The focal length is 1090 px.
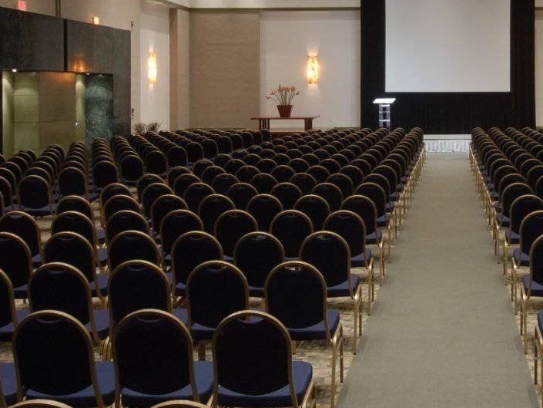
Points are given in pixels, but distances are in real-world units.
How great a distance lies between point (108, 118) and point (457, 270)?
54.8 feet

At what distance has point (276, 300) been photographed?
20.6 ft

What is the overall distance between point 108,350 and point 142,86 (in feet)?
76.4

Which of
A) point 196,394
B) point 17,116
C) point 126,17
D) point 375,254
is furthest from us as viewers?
point 126,17

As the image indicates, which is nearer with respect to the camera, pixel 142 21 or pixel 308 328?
pixel 308 328

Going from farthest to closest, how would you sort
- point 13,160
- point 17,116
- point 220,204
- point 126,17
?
1. point 126,17
2. point 17,116
3. point 13,160
4. point 220,204

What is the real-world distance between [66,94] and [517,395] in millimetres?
19073

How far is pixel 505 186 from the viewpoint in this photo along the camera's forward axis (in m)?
11.3

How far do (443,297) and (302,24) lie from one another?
2514cm

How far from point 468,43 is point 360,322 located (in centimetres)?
2490

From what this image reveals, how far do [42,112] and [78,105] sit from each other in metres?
1.84

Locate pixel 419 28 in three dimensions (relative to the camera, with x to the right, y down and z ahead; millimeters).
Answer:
(4324, -5169, 31729)

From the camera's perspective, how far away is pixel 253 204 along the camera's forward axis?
370 inches

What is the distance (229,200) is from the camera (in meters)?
9.31

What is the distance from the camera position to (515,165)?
568 inches

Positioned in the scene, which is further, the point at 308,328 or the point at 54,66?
the point at 54,66

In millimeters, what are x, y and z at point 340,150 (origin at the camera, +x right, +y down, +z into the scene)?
(1101, -865, 17510)

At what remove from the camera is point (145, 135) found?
72.8ft

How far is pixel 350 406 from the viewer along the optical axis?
19.6 ft

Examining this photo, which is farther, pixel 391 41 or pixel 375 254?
pixel 391 41

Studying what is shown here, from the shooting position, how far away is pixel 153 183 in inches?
448

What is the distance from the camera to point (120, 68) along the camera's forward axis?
2615 cm

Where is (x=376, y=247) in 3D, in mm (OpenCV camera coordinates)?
(1133, 477, 11785)
